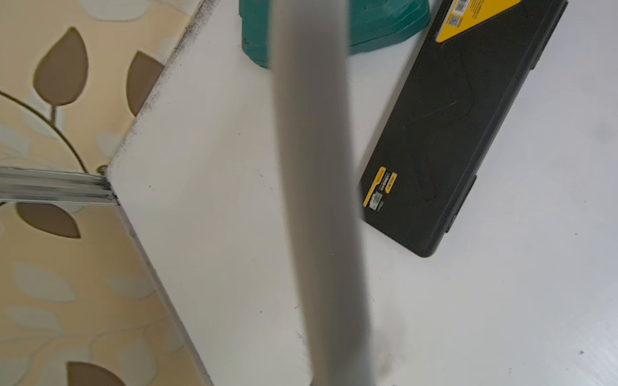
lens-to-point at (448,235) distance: 10.9 inches
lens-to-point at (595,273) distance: 8.6 inches
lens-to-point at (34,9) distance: 15.9 inches
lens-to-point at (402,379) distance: 11.5 inches
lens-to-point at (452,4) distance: 10.4 inches
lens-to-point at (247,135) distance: 16.2 inches
